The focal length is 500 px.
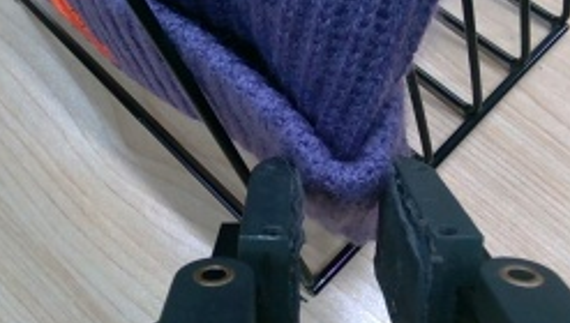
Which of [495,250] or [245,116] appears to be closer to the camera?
[245,116]

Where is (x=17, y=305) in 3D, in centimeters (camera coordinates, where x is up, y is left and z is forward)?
(-5.1, 9.4, 17.7)

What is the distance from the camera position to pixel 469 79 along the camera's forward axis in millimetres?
206

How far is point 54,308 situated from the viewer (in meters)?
0.18

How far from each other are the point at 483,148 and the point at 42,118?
0.582ft

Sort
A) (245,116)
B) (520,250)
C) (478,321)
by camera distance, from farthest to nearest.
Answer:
(520,250) > (245,116) > (478,321)

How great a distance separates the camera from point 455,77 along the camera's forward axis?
206 mm

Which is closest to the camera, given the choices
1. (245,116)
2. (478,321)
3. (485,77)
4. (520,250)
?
(478,321)

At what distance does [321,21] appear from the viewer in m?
0.07

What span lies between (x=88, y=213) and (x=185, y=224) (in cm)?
3.7

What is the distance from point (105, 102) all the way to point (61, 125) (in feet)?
0.06

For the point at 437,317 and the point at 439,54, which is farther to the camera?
the point at 439,54

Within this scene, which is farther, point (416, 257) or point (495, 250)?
point (495, 250)

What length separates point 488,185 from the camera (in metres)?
0.19

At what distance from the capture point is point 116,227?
0.19 meters

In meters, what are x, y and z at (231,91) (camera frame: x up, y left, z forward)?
(0.012, 0.009, 0.085)

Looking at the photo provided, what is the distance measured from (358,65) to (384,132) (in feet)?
0.04

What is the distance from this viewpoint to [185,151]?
0.20 metres

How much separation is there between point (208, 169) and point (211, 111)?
10.3cm

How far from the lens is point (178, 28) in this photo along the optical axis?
87 mm

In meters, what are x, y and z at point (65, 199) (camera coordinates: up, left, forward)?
(-0.014, 0.083, 0.193)

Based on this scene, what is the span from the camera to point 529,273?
0.07 meters

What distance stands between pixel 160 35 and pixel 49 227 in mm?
130
